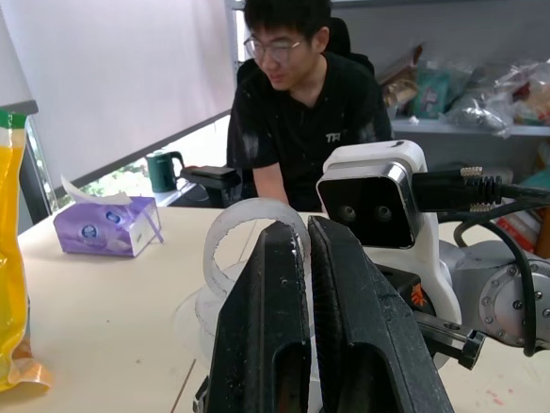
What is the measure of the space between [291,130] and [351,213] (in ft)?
2.587

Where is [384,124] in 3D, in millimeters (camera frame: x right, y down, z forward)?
(279, -208, 956)

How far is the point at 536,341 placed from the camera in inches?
8.70

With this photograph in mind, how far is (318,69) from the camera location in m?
0.874

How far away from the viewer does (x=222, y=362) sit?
0.060m

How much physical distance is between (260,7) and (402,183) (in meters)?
0.740

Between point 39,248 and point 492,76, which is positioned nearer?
point 39,248

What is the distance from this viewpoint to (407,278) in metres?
0.167

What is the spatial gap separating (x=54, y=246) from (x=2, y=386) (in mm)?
289

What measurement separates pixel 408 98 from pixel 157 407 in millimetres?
1360

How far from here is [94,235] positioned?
520 mm

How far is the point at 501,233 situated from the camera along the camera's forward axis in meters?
0.234

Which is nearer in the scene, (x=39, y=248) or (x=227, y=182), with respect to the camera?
(x=39, y=248)

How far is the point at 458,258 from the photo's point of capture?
235 millimetres

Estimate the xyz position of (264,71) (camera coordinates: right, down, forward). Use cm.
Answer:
(-2.5, -30.6, 84.0)

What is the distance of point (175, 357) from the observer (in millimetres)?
363
